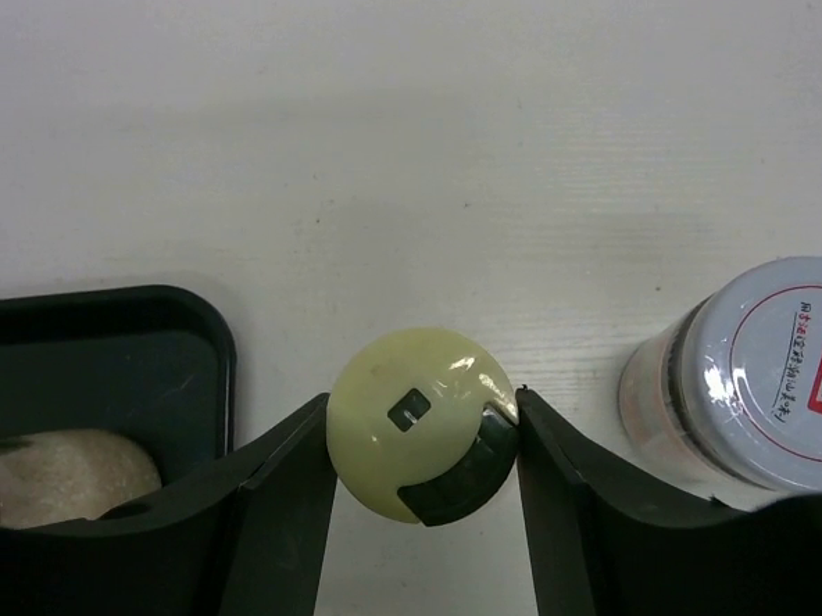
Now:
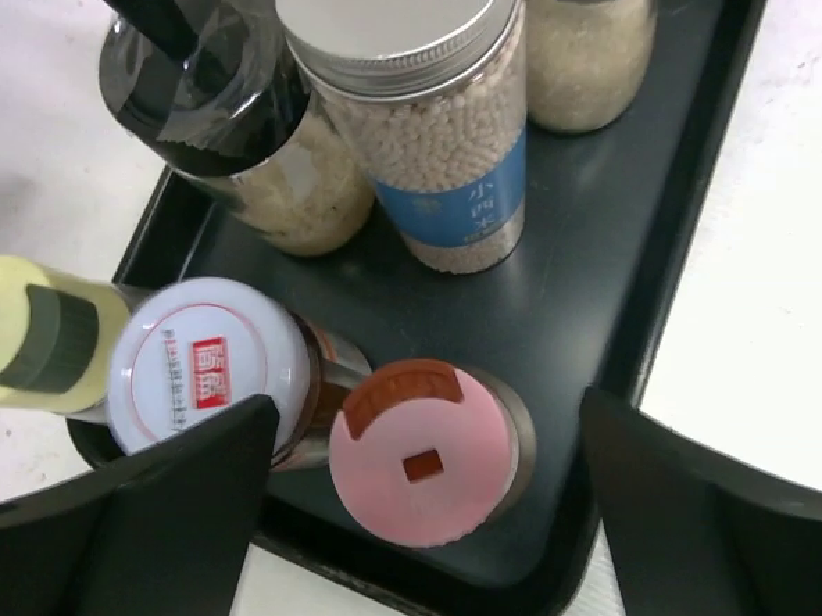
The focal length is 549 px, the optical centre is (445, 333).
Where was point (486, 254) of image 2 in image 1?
out of view
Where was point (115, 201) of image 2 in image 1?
out of view
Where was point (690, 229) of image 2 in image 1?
out of view
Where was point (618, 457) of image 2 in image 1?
on the gripper
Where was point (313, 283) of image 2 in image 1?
out of view
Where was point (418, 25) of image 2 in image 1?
out of view
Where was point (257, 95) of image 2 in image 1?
out of view
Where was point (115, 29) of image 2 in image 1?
out of view
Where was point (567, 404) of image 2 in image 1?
out of view
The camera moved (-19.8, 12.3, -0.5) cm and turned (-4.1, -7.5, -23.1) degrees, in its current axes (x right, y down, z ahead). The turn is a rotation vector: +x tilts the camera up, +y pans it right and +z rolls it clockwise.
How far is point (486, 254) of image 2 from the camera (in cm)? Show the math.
Same point in image 1: out of view, so can't triangulate
Estimated depth ≈ 23.7 cm
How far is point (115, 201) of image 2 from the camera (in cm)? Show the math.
Same point in image 1: out of view, so can't triangulate
Estimated depth ≈ 29.0 cm
